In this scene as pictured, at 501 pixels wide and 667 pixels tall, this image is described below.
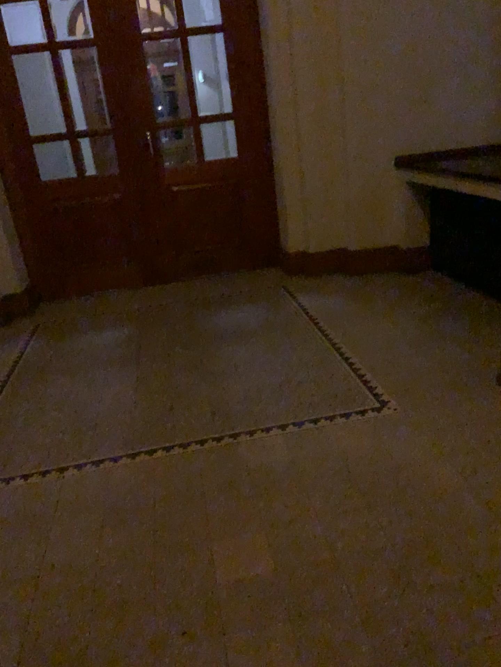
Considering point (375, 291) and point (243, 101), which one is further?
point (243, 101)

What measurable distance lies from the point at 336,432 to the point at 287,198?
2867mm

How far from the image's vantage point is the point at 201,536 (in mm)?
2023

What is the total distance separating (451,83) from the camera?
4402 mm

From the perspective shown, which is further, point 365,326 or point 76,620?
point 365,326

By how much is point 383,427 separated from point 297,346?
3.61 ft

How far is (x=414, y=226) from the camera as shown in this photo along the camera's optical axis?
470 cm

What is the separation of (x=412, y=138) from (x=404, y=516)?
11.4 ft

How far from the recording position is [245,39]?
4742mm

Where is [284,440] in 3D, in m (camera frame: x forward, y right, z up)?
(2.57, 0.16, -0.53)

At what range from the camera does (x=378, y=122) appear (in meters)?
4.50

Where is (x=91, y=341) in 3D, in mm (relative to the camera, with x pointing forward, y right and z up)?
(4078, -1159, -111)

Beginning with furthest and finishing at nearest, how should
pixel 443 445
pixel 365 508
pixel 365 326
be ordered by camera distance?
1. pixel 365 326
2. pixel 443 445
3. pixel 365 508

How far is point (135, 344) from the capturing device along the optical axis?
155 inches

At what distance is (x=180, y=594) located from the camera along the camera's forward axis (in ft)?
5.85

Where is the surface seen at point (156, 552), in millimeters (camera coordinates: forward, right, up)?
(1972, -329, -803)

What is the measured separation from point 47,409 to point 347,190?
9.92 feet

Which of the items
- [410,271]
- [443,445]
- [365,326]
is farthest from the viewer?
[410,271]

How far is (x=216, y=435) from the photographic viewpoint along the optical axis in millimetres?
2682

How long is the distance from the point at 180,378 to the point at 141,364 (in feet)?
1.25

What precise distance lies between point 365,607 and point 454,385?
1.48 meters

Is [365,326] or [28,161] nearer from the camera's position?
[365,326]

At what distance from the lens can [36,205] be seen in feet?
16.2
